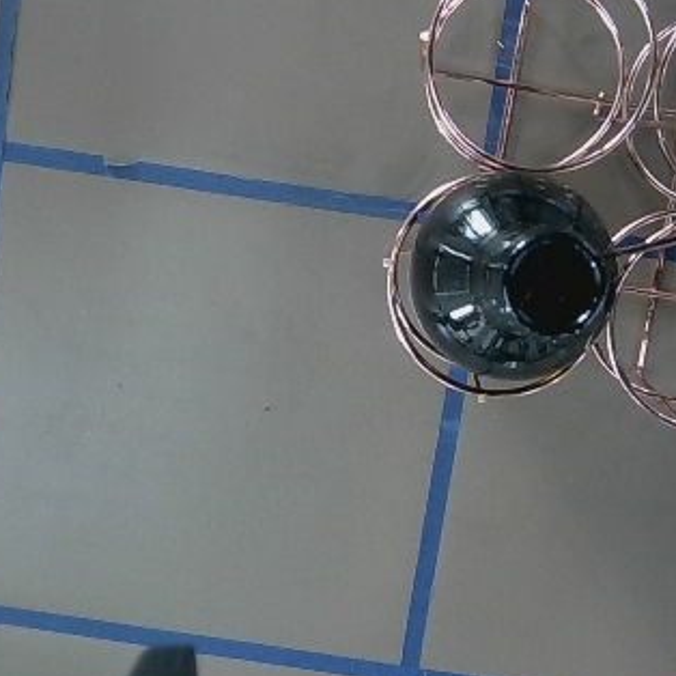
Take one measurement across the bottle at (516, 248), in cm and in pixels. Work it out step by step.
Physical size ≈ 6.9 cm
Opposite edges: (499, 378), (526, 178)
Apparent size = √((526 − 499)² + (378 − 178)²) = 202 px
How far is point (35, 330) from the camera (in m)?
0.502
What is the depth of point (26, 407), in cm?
50.7
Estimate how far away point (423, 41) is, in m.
0.458
